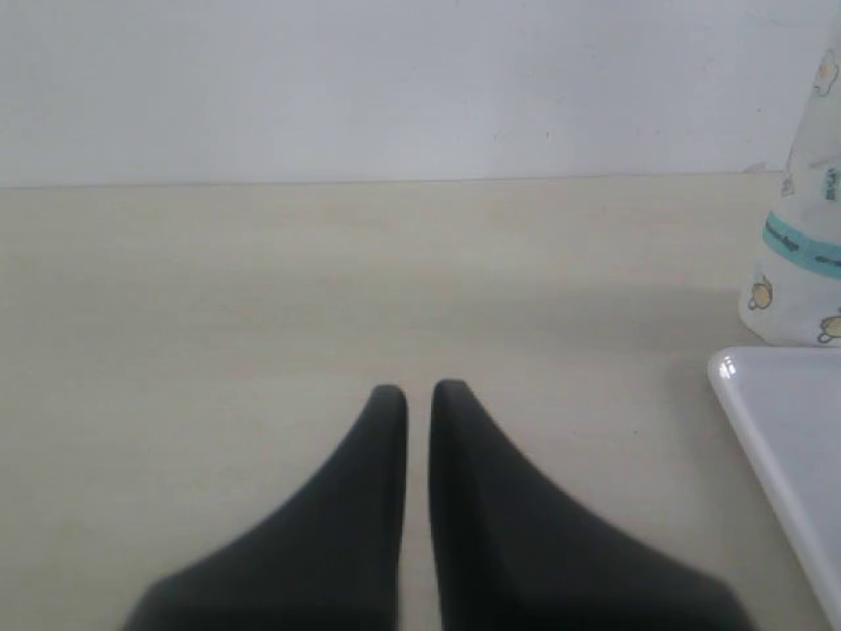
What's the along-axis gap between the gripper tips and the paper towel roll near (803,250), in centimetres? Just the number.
28.0
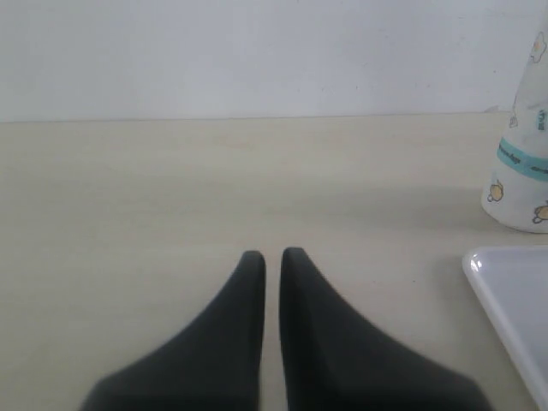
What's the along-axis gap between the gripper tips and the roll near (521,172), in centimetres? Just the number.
28.0
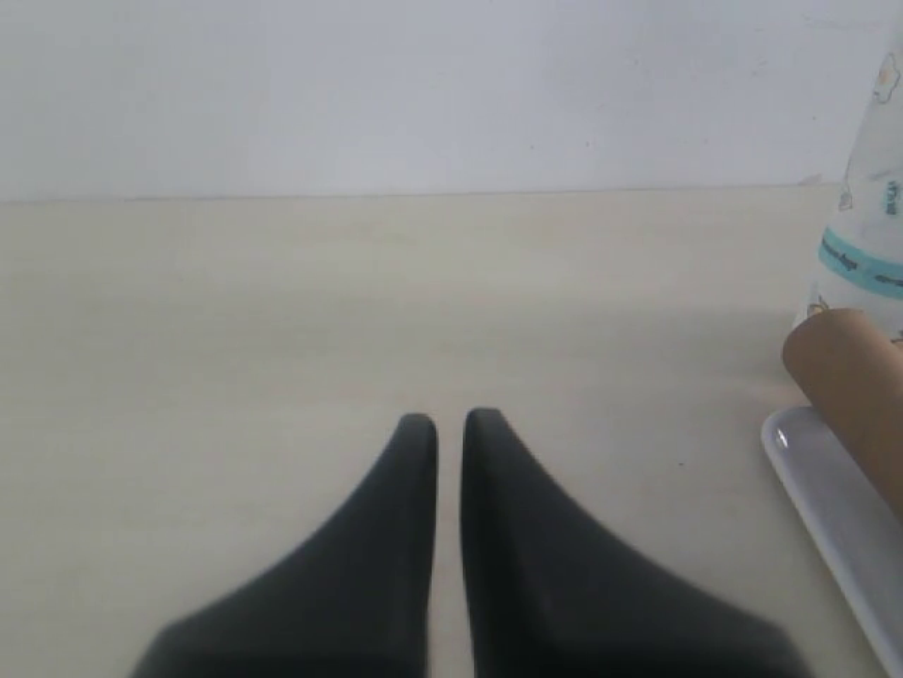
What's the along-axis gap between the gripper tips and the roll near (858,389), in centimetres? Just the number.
19.6
